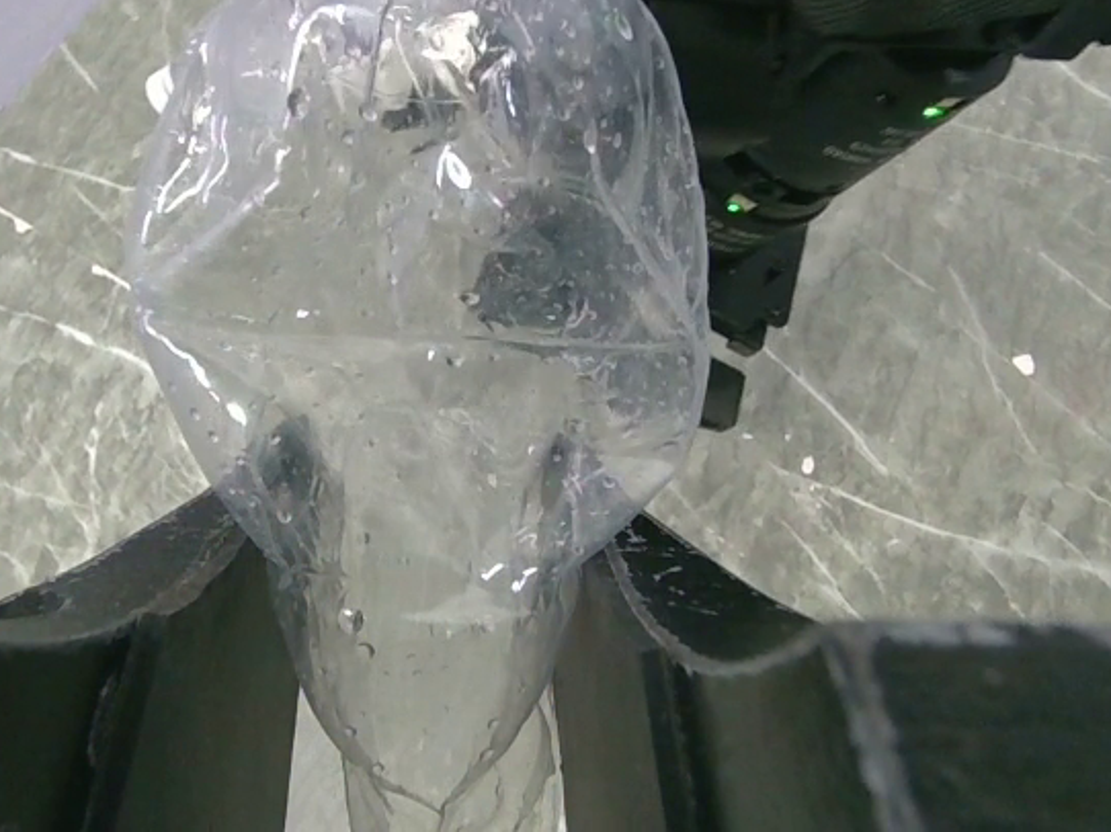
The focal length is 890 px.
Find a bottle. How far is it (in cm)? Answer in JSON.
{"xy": [421, 238], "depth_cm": 7.9}
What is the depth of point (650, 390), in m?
0.088
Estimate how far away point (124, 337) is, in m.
0.507
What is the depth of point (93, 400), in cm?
49.4
